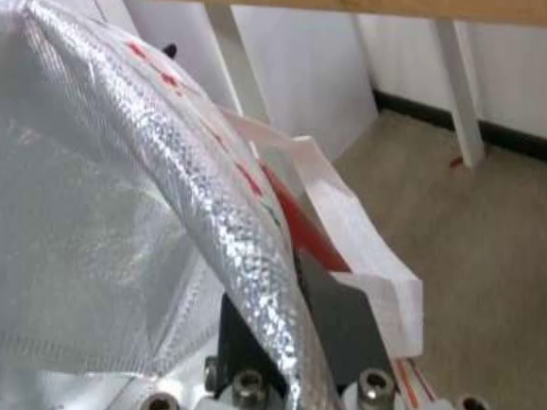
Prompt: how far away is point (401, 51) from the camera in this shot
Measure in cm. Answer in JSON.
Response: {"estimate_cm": 144.3}

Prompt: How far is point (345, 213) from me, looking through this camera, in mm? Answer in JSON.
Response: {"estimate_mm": 199}

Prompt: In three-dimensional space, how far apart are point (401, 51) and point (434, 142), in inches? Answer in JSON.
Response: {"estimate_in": 9.1}

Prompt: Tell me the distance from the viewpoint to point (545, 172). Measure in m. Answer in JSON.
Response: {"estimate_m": 1.127}

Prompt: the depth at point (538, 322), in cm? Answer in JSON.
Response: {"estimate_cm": 90.3}

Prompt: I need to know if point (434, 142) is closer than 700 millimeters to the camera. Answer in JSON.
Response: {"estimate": false}

